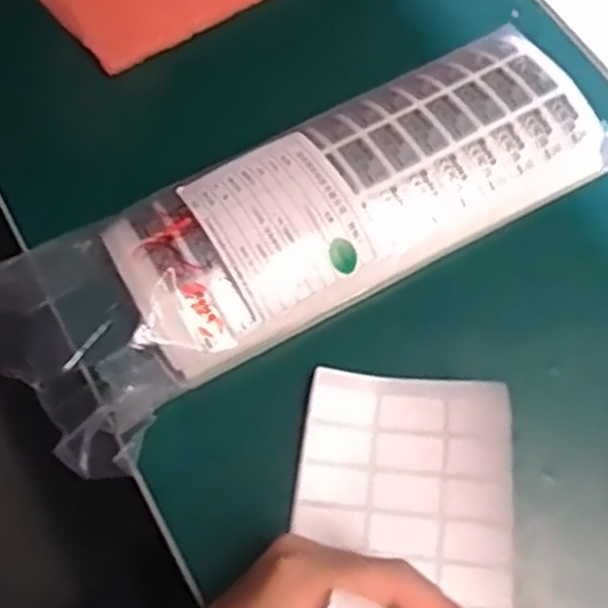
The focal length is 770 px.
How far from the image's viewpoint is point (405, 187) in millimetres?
400

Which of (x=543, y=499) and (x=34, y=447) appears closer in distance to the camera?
(x=543, y=499)

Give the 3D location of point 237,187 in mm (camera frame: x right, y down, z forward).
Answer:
(-34, -61, 398)

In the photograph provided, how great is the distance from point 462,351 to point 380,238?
0.074m

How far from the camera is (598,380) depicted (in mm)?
394

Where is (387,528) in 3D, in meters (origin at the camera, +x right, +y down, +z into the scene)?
(0.040, 0.106, 0.371)

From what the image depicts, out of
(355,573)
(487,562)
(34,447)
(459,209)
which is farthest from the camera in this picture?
(34,447)

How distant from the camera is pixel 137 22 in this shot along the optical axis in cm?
45.5

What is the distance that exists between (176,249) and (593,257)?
223 millimetres

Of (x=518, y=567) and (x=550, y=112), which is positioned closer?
(x=518, y=567)

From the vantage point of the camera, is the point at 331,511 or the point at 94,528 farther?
the point at 94,528

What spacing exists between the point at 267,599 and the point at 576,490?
0.548 feet

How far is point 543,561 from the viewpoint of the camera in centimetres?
36.6

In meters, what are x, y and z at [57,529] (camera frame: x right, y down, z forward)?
(-0.285, 0.260, 0.935)

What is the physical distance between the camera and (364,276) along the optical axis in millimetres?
398

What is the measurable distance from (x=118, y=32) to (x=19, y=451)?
0.603 m

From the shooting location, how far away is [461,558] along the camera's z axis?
362 millimetres

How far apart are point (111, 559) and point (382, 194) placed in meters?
0.707

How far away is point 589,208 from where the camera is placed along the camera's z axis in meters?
0.419

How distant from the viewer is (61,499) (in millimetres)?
935

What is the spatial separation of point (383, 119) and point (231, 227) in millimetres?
107

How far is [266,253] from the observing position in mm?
383

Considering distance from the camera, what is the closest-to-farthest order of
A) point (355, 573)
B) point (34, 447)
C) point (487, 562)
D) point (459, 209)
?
point (355, 573)
point (487, 562)
point (459, 209)
point (34, 447)
